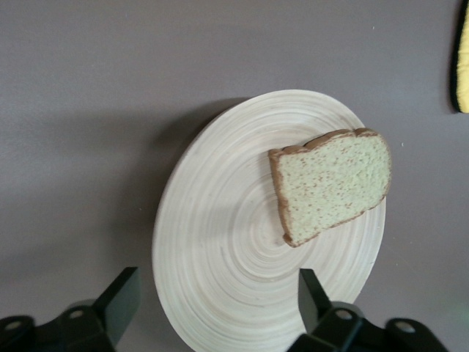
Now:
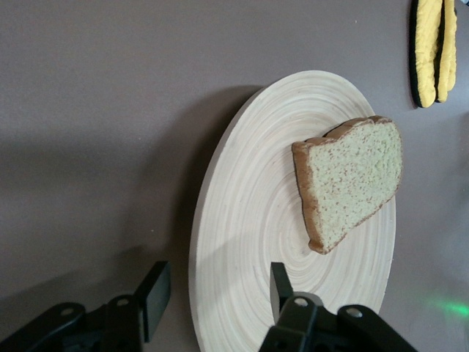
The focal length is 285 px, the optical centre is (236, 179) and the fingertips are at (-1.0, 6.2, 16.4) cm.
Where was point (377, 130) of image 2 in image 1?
[359, 142]
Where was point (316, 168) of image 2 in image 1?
[286, 173]
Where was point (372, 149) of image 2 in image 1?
[353, 159]
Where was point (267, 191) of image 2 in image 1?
[240, 188]
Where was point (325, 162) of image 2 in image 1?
[297, 169]
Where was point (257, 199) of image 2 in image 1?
[228, 194]
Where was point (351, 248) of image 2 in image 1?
[331, 246]
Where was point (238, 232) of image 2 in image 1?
[205, 220]
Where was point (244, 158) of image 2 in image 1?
[211, 163]
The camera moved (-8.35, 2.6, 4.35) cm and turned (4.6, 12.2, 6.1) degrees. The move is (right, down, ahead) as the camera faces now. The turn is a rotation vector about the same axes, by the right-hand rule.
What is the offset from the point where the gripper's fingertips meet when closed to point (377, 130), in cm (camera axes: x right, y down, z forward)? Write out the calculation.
Match in image 1: (359, 142)
Lens distortion: small
With the camera's turn undone = (359, 142) rotated by (-4.6, -12.2, -6.1) degrees = (289, 158)
Parallax in x = 289 − 377 = -88 px
Pixels from centre = 289 − 236 = 53 px
Depth = (focal length × move right − pixels from centre × move ahead) / parallax = (285 × (-8.35) − 53 × 4.35) / (-88) = (-2379.75 − 230.55) / (-88) = -2610.3 / (-88) = 29.7 cm
Right of the camera = (x − centre x) × depth / focal length = (377 − 236) × 29.7 / 285 = 14.7 cm
Down from the camera = (y − centre y) × depth / focal length = (130 − 179) × 29.7 / 285 = -5.1 cm
Offset = (right, down, depth) − fingertips = (14.7, -5.1, 29.7) − (-1.0, 6.2, 16.4) = (15.7, -11.3, 13.3) cm
Would the fingertips close on that exact spot? no
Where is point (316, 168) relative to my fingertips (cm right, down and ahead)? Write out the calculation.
Match in image 1: (286, 173)
Lens distortion: small
With the camera's turn undone = (286, 173) rotated by (-4.6, -12.2, -6.1) degrees = (225, 194)
Parallax in x = 225 − 316 = -91 px
Pixels from centre = 225 − 236 = -11 px
Depth = (focal length × move right − pixels from centre × move ahead) / parallax = (285 × (-8.35) − (-11) × 4.35) / (-91) = (-2379.75 − (-47.85)) / (-91) = -2331.9 / (-91) = 25.6 cm
Right of the camera = (x − centre x) × depth / focal length = (316 − 236) × 25.6 / 285 = 7.2 cm
Down from the camera = (y − centre y) × depth / focal length = (168 − 179) × 25.6 / 285 = -1.0 cm
Offset = (right, down, depth) − fingertips = (7.2, -1.0, 25.6) − (-1.0, 6.2, 16.4) = (8.2, -7.2, 9.2) cm
Would the fingertips close on that exact spot? no
